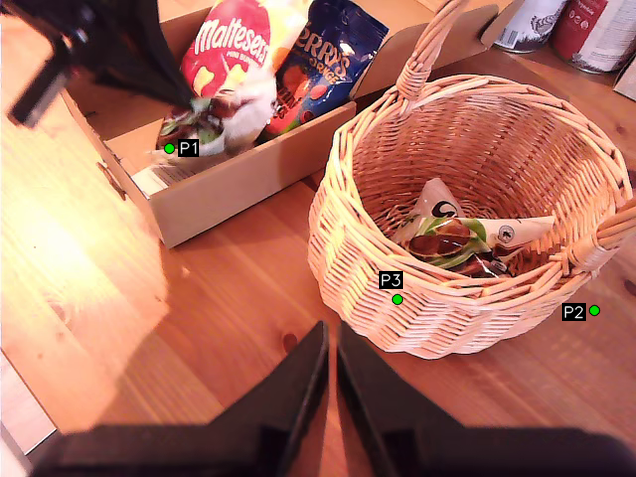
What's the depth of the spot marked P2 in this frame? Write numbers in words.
fifteen inches

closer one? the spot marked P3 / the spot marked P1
the spot marked P3

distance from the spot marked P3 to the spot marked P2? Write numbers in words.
eight inches

